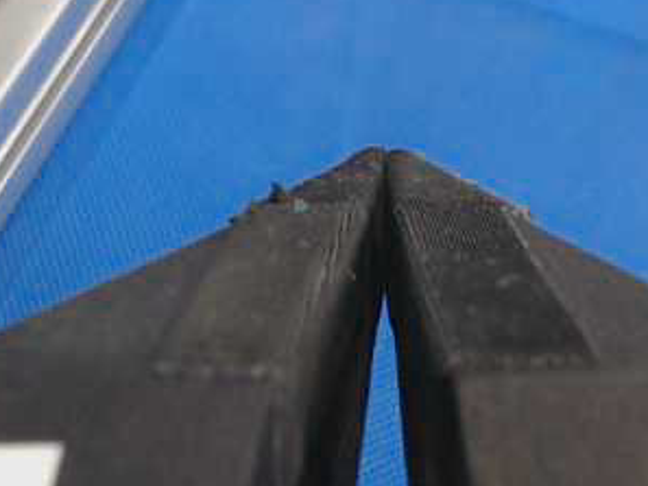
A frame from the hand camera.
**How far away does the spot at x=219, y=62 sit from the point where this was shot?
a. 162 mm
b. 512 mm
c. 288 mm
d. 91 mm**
c.

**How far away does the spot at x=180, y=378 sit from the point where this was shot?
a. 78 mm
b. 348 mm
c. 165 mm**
a.

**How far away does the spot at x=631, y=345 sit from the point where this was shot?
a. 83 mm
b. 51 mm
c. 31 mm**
a.

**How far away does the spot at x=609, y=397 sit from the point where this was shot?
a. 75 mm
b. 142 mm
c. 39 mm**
a.

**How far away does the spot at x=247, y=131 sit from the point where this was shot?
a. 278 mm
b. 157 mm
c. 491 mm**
a.

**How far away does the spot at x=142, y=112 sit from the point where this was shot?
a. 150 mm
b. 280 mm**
b.

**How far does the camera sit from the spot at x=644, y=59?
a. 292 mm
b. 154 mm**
a.

